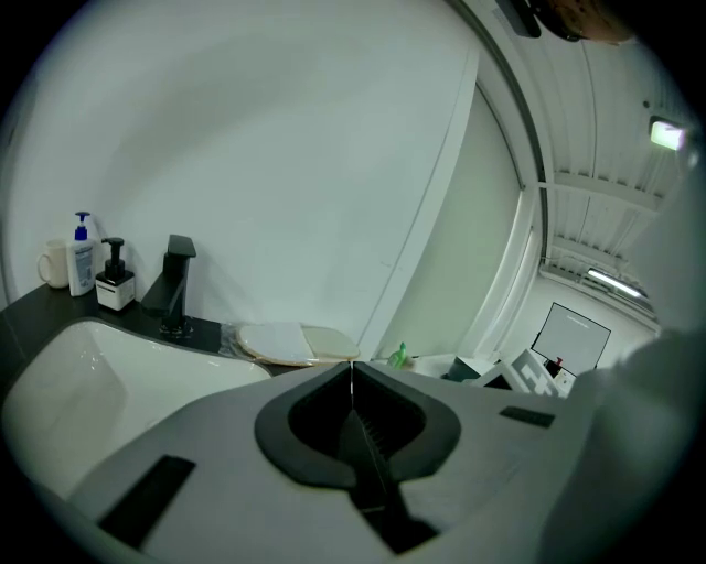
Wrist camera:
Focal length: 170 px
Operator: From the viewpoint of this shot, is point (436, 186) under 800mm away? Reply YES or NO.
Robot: YES.
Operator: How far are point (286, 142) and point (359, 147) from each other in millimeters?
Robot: 167
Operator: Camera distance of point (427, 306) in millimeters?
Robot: 938
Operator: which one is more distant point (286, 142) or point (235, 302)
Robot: point (235, 302)
